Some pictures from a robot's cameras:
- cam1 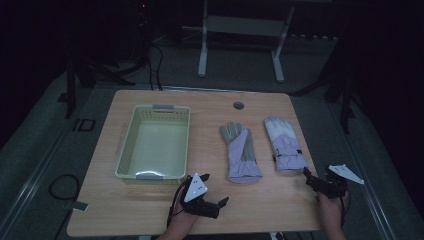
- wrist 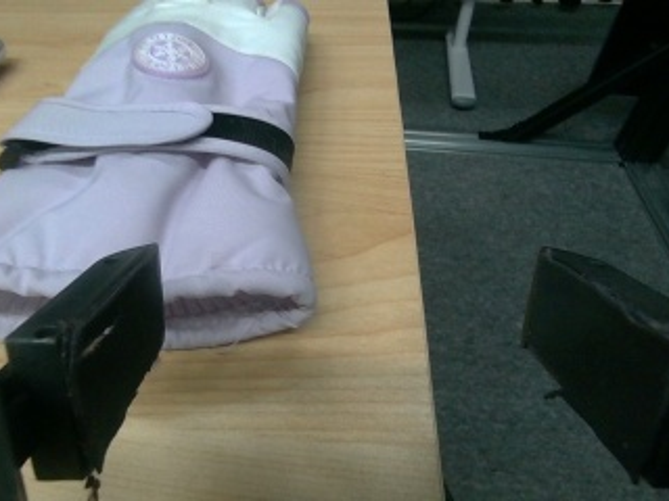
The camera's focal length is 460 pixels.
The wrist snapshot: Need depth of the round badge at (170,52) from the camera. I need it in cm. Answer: 17.5
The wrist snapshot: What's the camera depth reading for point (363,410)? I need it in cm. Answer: 12.5
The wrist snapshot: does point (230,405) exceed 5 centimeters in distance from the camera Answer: yes
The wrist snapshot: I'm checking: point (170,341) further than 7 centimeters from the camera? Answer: yes
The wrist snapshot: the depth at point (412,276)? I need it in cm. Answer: 15.7
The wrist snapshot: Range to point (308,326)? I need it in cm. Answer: 14.2
